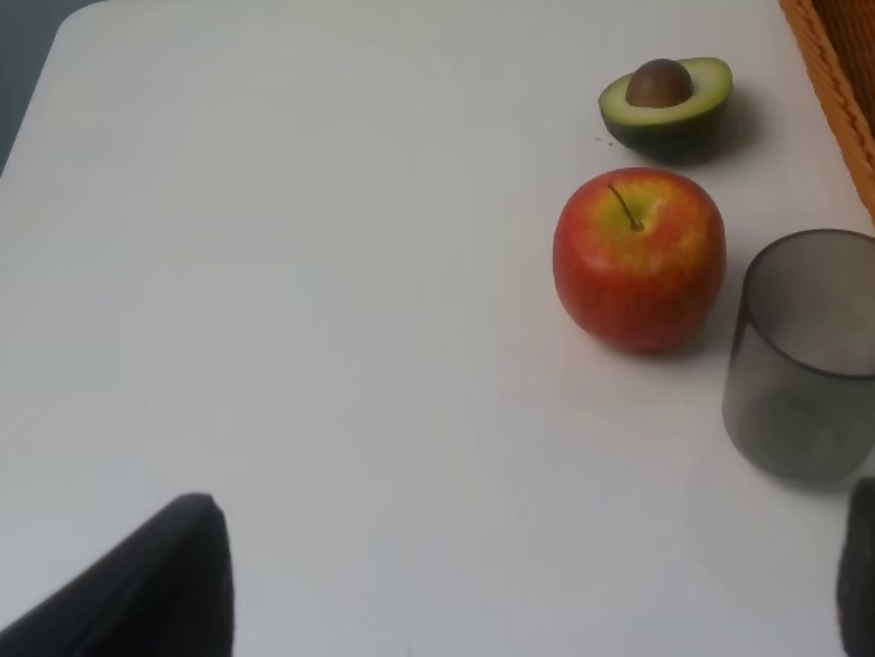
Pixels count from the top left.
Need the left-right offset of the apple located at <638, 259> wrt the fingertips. right: 5.5 centimeters
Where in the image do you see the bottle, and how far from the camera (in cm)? I can't answer that: there isn't a bottle in the photo.
